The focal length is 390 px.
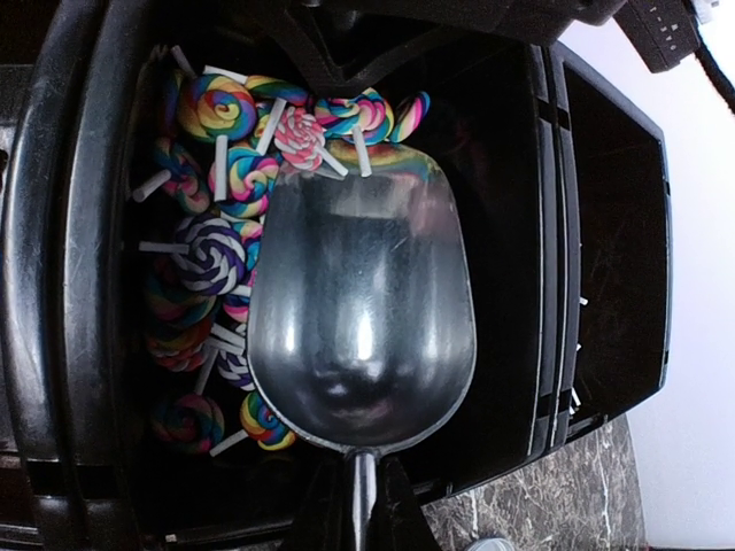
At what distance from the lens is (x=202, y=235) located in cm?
11.1

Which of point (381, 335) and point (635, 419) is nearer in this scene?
point (381, 335)

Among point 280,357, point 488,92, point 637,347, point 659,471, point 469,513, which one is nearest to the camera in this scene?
point 280,357

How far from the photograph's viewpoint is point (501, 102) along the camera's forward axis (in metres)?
0.112

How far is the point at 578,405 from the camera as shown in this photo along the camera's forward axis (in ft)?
0.648

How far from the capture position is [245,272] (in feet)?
0.386

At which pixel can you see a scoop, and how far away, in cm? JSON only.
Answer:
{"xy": [362, 310], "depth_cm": 10.0}

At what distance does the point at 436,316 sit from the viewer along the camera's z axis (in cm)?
10.0

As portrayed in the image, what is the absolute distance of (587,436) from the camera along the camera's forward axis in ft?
1.282

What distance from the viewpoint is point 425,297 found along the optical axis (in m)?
0.101

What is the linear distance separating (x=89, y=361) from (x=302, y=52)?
0.092 meters

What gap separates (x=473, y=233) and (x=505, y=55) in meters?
0.061

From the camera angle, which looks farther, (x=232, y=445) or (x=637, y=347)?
(x=637, y=347)

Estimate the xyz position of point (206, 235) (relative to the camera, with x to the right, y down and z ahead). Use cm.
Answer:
(-4.5, -1.2, 11.2)

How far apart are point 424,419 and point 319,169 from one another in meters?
0.078

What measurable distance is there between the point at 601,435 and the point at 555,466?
0.138 metres

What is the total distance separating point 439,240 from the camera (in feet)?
0.352

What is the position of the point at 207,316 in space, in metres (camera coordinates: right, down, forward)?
(-0.047, 0.013, 0.117)
